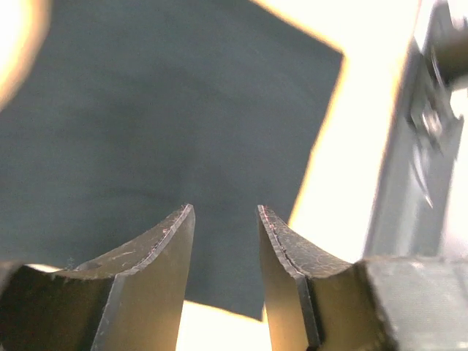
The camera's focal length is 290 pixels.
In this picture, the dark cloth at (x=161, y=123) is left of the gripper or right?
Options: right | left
left
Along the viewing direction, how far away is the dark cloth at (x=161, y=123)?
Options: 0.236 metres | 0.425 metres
0.236 metres
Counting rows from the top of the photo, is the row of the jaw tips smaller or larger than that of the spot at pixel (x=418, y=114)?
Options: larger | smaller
larger
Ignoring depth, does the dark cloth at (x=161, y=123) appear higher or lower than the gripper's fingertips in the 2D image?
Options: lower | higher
higher
